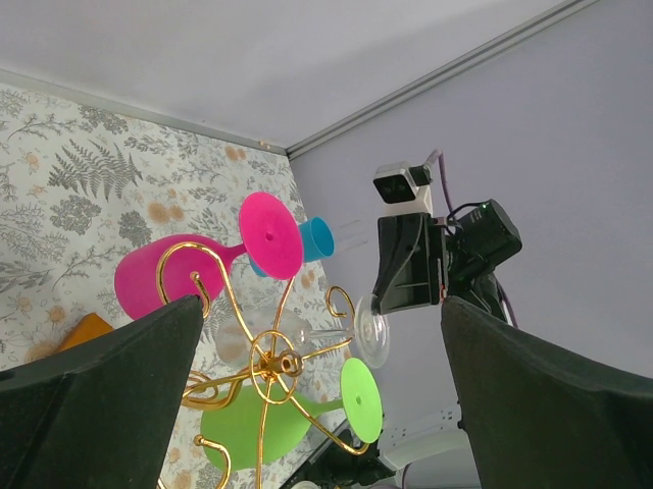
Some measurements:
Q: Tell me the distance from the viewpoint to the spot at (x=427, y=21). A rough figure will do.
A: 762 mm
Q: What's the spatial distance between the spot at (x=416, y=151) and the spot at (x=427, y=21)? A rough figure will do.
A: 333 mm
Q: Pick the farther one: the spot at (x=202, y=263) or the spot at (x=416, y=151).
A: the spot at (x=416, y=151)
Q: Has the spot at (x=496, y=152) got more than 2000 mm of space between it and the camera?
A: no
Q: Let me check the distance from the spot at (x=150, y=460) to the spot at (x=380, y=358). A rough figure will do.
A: 278 mm
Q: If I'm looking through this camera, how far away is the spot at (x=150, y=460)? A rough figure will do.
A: 106 mm
